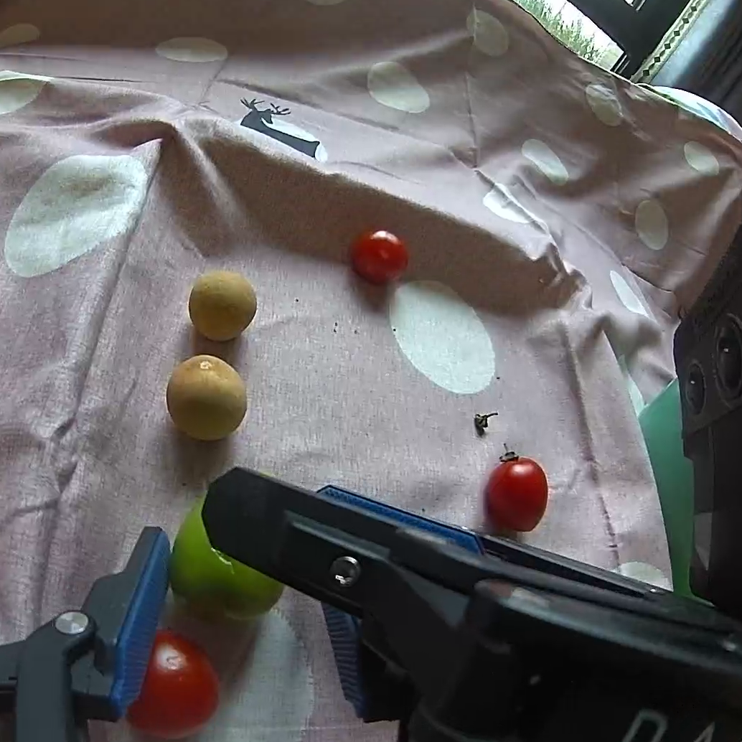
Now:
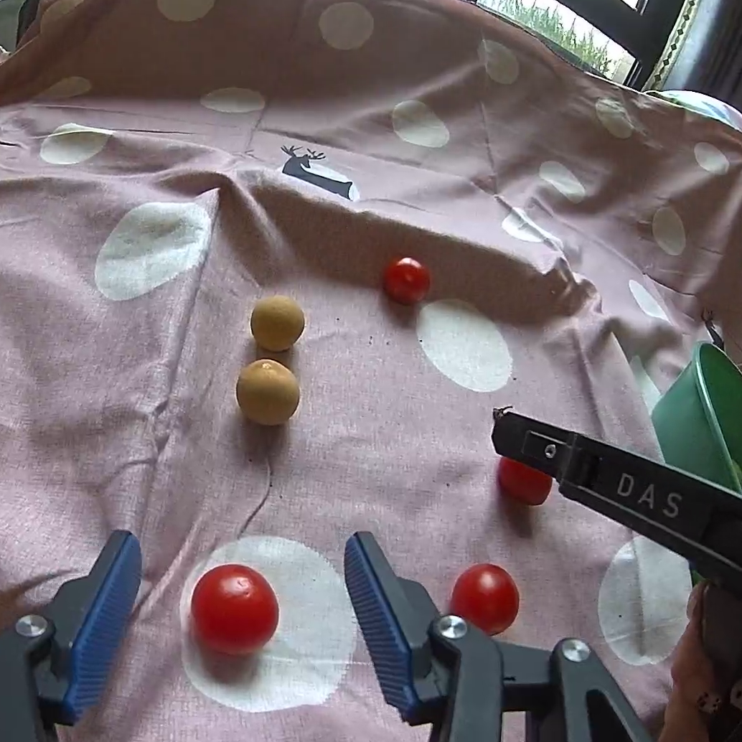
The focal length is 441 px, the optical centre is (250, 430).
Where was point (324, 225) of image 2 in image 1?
[286, 187]
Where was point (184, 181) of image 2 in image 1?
[122, 132]
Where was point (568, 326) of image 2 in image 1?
[556, 320]
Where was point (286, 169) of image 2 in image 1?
[245, 123]
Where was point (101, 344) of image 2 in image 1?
[1, 335]
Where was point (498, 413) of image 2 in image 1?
[481, 421]
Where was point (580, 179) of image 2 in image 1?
[563, 161]
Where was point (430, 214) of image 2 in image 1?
[407, 183]
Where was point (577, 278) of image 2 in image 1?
[567, 268]
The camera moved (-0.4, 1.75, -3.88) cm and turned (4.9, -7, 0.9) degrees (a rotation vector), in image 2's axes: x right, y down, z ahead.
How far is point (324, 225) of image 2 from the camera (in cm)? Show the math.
Same point in image 1: (286, 187)
Lens distortion: too large to triangulate
Depth by eye ≈ 23.2 cm
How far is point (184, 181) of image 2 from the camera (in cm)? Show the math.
Same point in image 1: (122, 132)
Lens distortion: too large to triangulate
Depth by eye ≈ 23.7 cm
